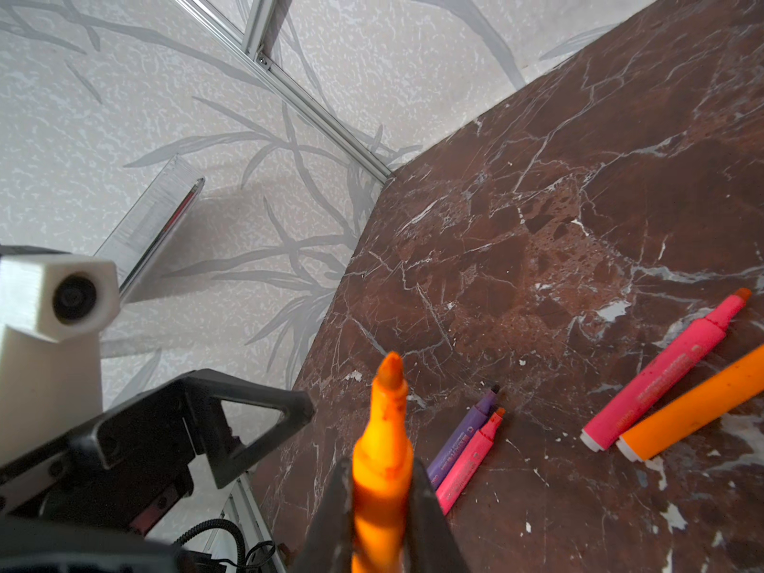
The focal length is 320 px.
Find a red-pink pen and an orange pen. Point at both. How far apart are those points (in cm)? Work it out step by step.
Red-pink pen: at (706, 331), depth ≈ 18.7 cm
Orange pen: at (382, 458), depth ≈ 7.2 cm
Offset across the image ≈ 19.2 cm
Depth offset = 18.7 - 7.2 = 11.5 cm
Total distance = √(offset across the image² + depth offset²) = √(19.2² + 11.5²) = 22.4 cm
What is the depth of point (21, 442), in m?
0.129
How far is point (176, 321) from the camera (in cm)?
61.9
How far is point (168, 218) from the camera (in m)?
0.529
